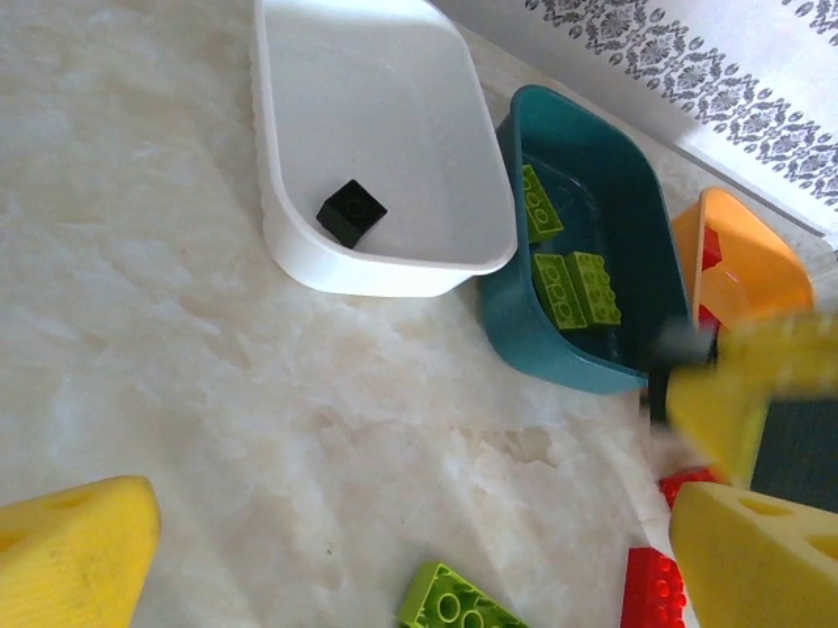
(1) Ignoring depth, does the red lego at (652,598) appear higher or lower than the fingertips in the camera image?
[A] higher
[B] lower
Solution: B
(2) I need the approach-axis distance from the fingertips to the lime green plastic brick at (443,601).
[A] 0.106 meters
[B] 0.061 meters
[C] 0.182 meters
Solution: A
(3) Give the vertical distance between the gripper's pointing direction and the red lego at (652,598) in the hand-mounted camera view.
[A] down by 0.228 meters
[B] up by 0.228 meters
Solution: A
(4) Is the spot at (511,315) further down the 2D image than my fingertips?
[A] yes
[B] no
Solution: B
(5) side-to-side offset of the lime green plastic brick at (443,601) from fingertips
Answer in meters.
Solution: Right by 0.015 meters
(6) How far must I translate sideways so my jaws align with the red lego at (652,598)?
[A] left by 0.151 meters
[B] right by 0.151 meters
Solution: B
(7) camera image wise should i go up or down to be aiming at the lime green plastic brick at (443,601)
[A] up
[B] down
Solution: B
